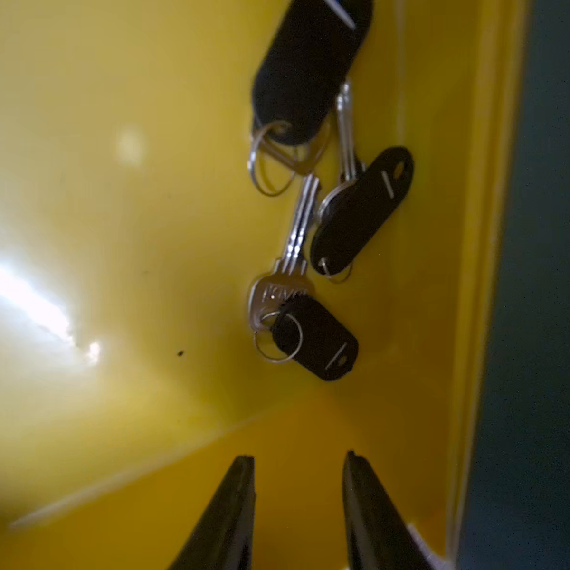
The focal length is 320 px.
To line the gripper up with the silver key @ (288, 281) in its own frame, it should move 0.5 centimeters left and 3.9 centimeters up.
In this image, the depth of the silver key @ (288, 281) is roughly 11.3 centimeters.
